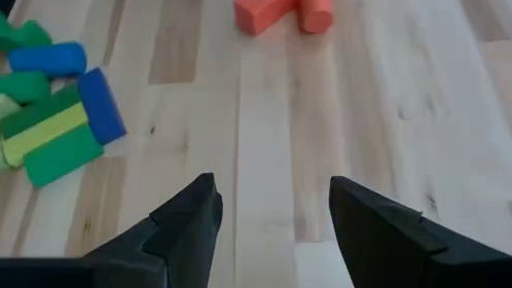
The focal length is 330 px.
The small blue block seen at (106, 120) width? Measure in cm.
=> 2.5
How far apart, point to point, are the small blue block seen at (106, 120) and the orange bar seen at (258, 10)? Measure in cm.
=> 17.0
How far is the orange bar seen at (258, 10) from where the picture was taken? Measure in cm.
=> 31.0
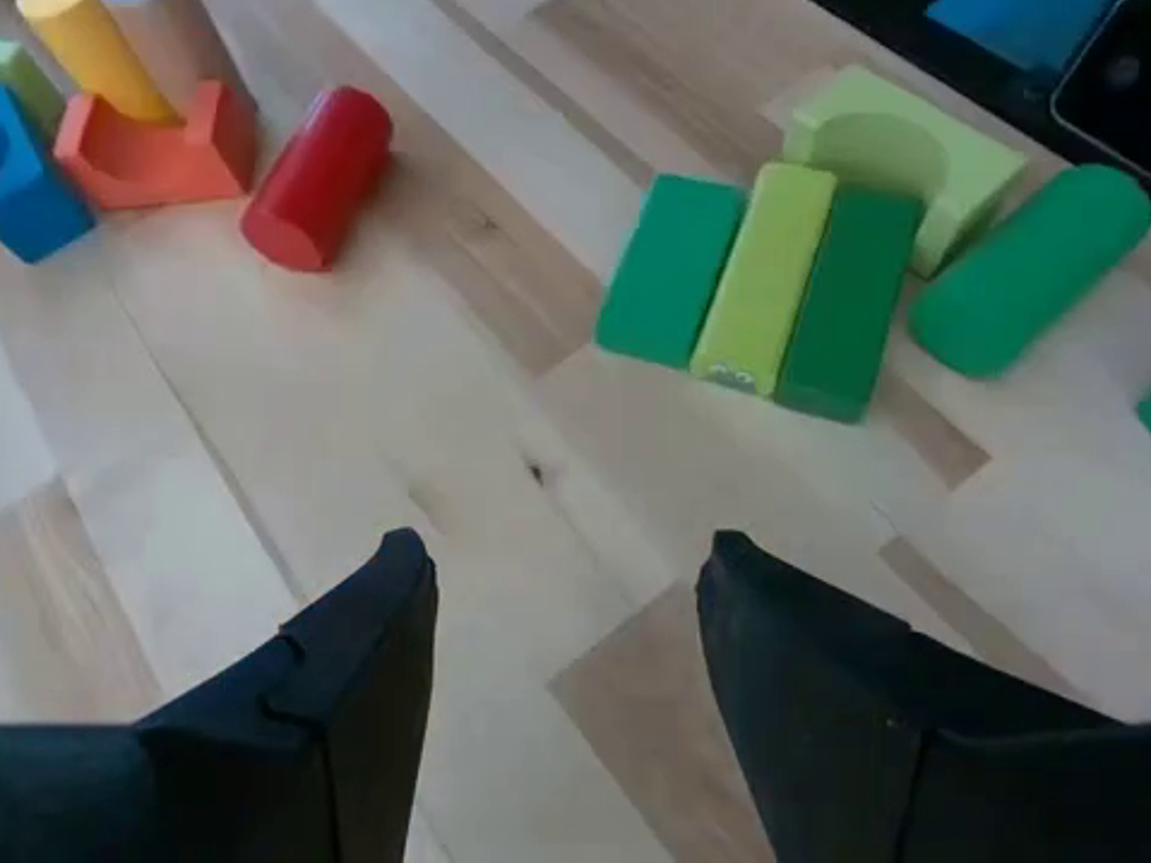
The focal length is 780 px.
The green cylinder seen at (991, 306) width? Measure in cm.
=> 2.8
How far apart, point to point, are the green cylinder seen at (991, 306) and the red arch block seen at (135, 164)? Measure in cm.
=> 28.2
How far is the red arch block seen at (135, 164) from where the picture was taken? Measure in cm.
=> 28.4
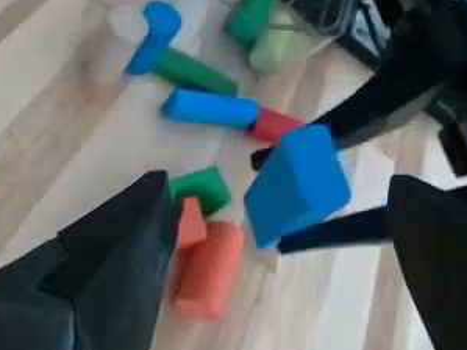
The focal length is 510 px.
The orange bar seen at (208, 275) width? Measure in cm.
=> 3.3
How far apart, point to point, are the small blue block seen at (191, 105) and the orange bar seen at (208, 275)? Measure in cm.
=> 13.1
How far is the orange bar seen at (208, 275) from where the picture was taken? Measure in cm.
=> 32.5
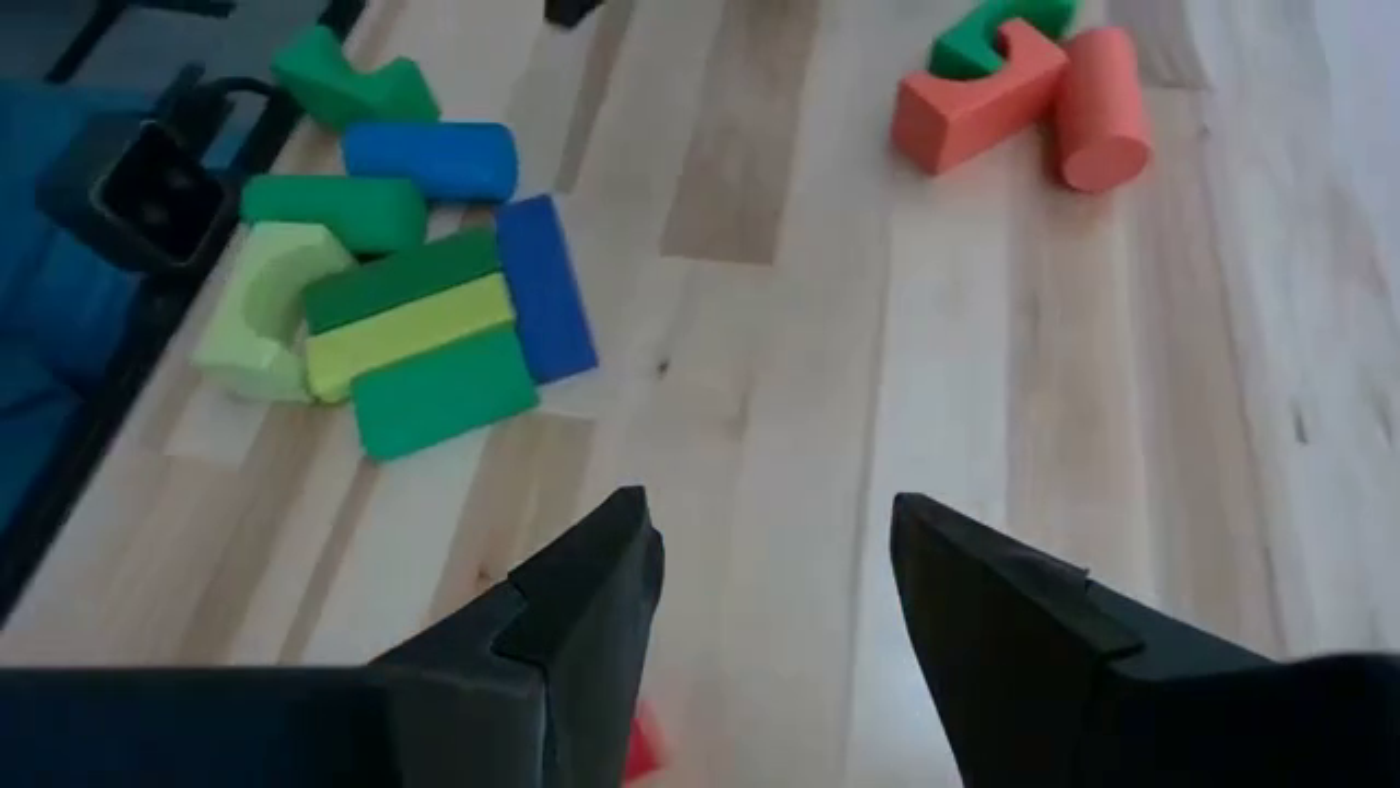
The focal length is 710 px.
How far apart, point to point, are the small blue block seen at (453, 156) and the orange bar seen at (954, 117)? Measure in cm.
=> 19.3
How far is the small blue block seen at (453, 156) from where the picture was taken? Measure in cm.
=> 28.0
